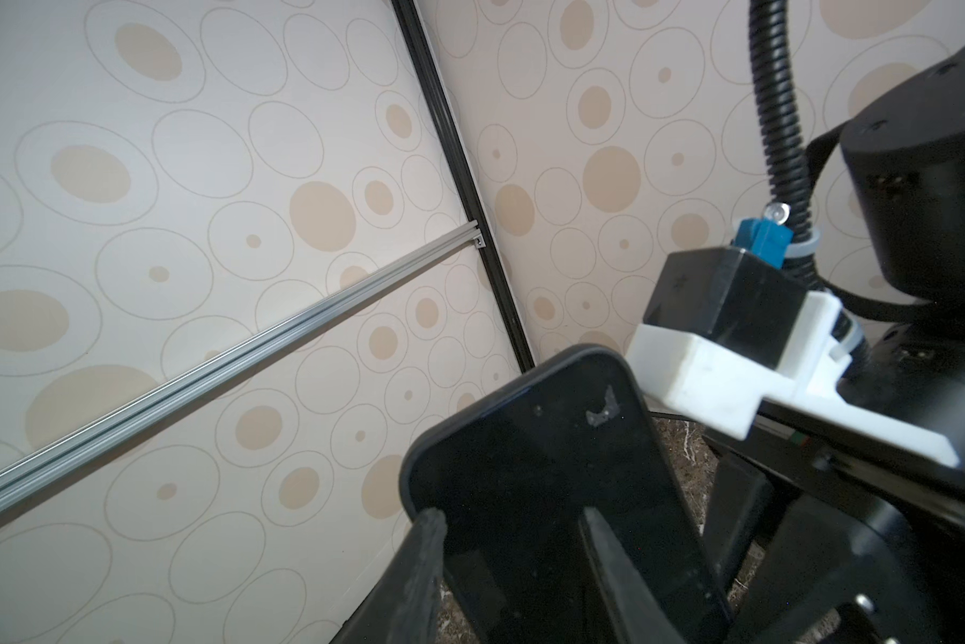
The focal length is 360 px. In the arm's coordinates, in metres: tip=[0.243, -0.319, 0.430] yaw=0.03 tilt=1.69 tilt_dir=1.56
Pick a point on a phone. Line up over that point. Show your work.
Phone: at (554, 448)
Where the gripper would land: (543, 617)
Gap right in the image ≈ 0.017 m
Gap up in the image ≈ 0.015 m
Image right, in the arm's axes = (cos(yaw), sin(yaw)) = (cos(0.03), sin(0.03)) = (1.000, 0.030)
Image up, in the arm's axes = (-sin(yaw), cos(yaw)) = (-0.030, 1.000)
Move = gap right * image right + gap up * image up = 0.017 * (1.000, 0.030) + 0.015 * (-0.030, 1.000) = (0.017, 0.016) m
New position = tip + move = (0.243, -0.319) + (0.017, 0.016) = (0.260, -0.303) m
Distance to move = sqrt(0.017^2 + 0.016^2) = 0.023 m
Lined up to begin with (within 0.02 m)? 0.023 >= 0.02, so no
